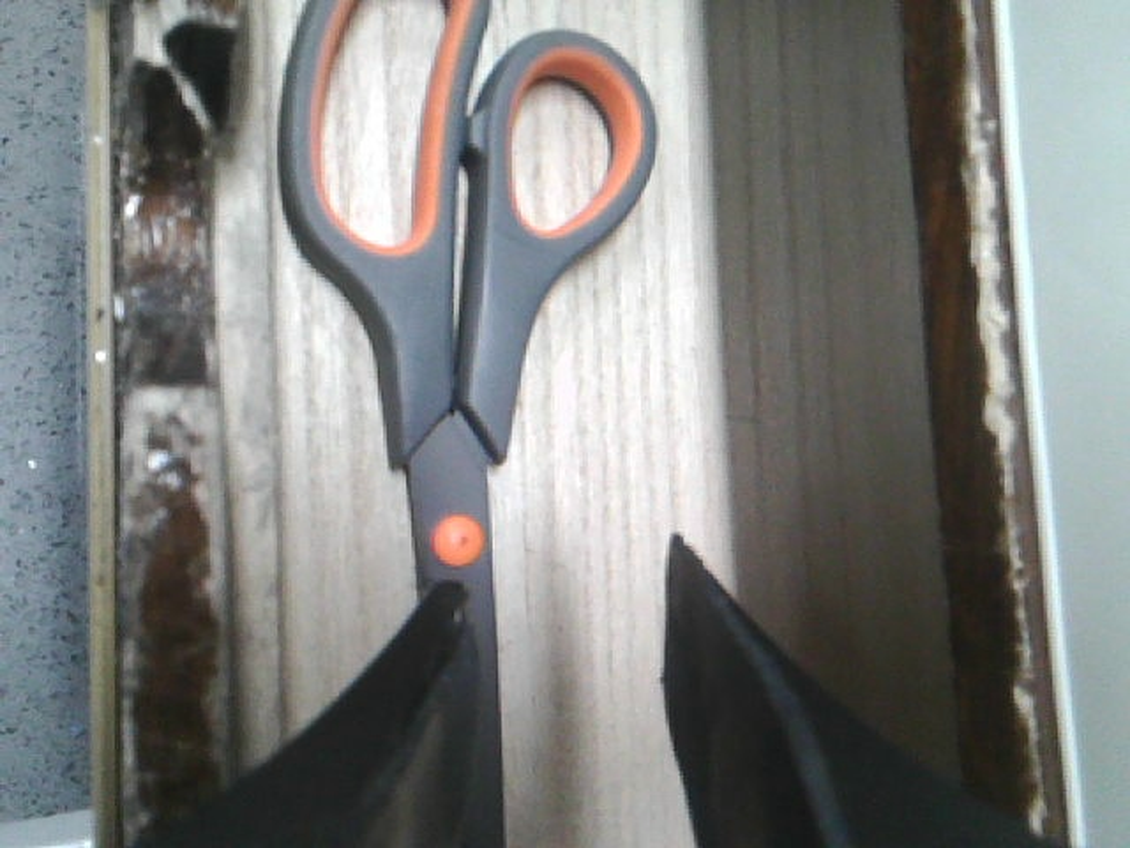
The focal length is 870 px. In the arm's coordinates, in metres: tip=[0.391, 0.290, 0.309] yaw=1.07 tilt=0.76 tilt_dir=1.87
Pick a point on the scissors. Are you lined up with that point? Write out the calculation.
Scissors: pixel (449, 378)
Spot straight below the gripper: (406, 615)
Gap right in the picture ≈ 0.004 m
Gap up in the picture ≈ 0.045 m
Picture right, in the arm's axes = (cos(yaw), sin(yaw)) = (cos(1.07), sin(1.07)) = (0.480, 0.877)
Picture up, in the arm's axes = (-sin(yaw), cos(yaw)) = (-0.877, 0.480)
Move = gap right × picture right + gap up × picture up = 0.004 × (0.480, 0.877) + 0.045 × (-0.877, 0.480) = (-0.038, 0.025) m
New position = tip + move = (0.391, 0.290) + (-0.038, 0.025) = (0.353, 0.315) m
Distance to move = √((-0.038)² + 0.025²) = 0.045 m
Lined up (within 0.02 m)? 0.045 ≥ 0.02, so no
